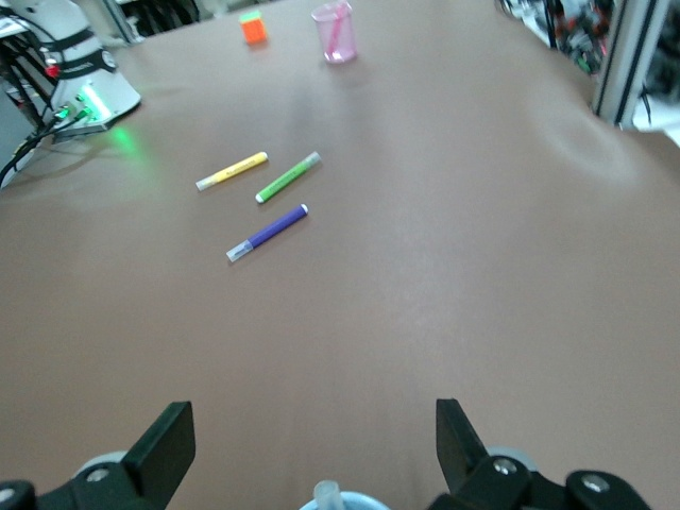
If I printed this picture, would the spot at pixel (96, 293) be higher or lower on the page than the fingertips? Higher
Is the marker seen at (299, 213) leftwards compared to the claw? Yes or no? Yes
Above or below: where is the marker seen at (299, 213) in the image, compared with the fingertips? Above
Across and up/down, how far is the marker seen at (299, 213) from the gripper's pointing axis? Left by 0.047 m, up by 0.072 m
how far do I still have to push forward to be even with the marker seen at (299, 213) 0.441 m
